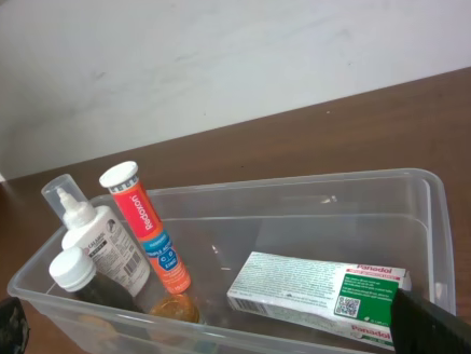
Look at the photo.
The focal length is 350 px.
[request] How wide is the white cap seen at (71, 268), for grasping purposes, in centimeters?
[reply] 3.3 centimeters or so.
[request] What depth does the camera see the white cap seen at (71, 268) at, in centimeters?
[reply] Roughly 25.7 centimeters.
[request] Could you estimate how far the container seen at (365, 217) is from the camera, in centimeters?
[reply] It's roughly 25.1 centimeters from the lens.
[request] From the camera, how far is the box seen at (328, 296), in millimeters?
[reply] Close to 241 millimeters.
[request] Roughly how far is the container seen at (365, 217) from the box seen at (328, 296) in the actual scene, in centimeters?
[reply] I'd say 6.3 centimeters.
